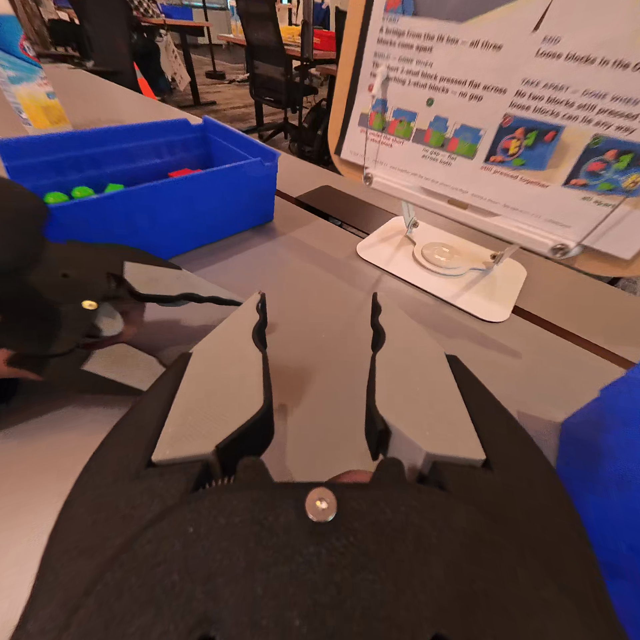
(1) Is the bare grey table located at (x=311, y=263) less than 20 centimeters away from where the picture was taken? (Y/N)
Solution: N
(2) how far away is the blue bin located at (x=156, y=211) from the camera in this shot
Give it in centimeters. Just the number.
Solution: 31.0
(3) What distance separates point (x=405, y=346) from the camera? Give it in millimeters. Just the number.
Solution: 95
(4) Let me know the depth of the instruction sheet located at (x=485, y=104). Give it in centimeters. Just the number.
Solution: 22.5
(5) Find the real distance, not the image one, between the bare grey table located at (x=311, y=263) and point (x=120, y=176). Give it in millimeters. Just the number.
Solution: 342
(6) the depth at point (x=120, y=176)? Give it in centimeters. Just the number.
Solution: 42.6
